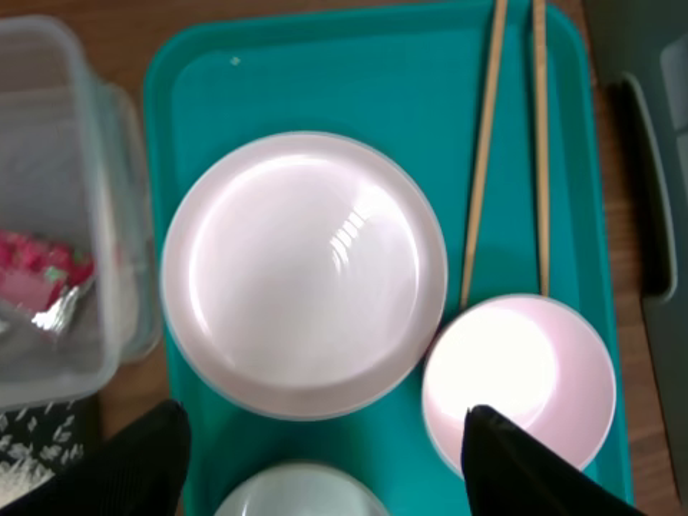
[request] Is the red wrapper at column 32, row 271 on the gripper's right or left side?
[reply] left
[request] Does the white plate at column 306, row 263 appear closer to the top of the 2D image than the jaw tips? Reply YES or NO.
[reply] YES
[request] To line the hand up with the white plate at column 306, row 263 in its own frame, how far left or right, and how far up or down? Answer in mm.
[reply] 15 mm left, 73 mm down
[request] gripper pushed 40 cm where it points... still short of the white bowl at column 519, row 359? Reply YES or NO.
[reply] NO
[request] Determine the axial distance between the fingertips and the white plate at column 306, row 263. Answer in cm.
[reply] 22.0 cm
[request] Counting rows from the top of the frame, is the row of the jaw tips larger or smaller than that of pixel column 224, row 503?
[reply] smaller
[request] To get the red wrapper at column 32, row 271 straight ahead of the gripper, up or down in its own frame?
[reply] down
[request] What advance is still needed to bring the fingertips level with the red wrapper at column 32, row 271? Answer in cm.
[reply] 18.5 cm
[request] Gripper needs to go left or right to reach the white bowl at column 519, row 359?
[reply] right
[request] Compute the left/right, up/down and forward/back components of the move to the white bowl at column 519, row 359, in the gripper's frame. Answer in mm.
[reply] 131 mm right, 128 mm down, 185 mm forward
